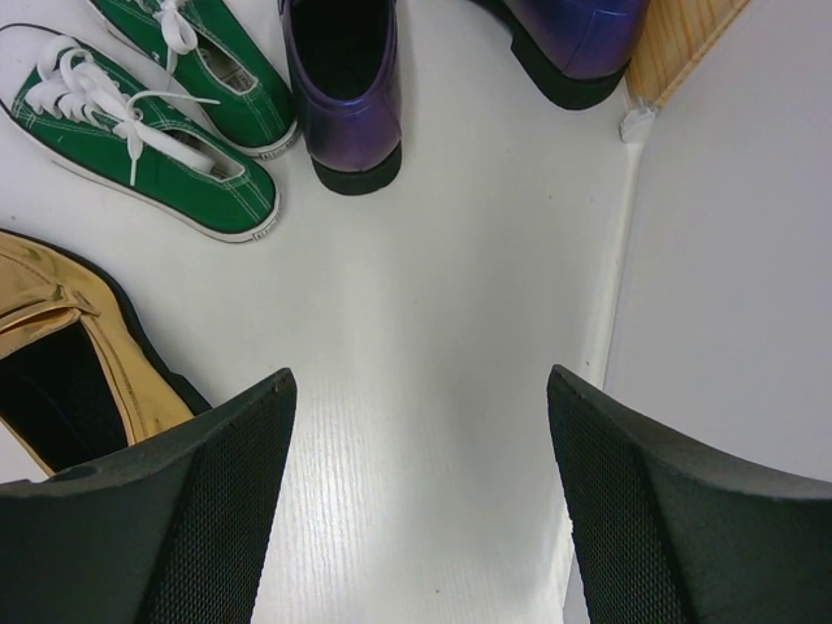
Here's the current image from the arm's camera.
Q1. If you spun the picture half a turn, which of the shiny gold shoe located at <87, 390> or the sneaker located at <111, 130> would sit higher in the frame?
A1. the shiny gold shoe

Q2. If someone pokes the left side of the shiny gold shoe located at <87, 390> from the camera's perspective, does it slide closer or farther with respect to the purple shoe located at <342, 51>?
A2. closer

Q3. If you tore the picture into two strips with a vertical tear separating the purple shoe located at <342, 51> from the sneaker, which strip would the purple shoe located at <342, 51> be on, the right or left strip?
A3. right

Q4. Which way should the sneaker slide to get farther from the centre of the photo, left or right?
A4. left

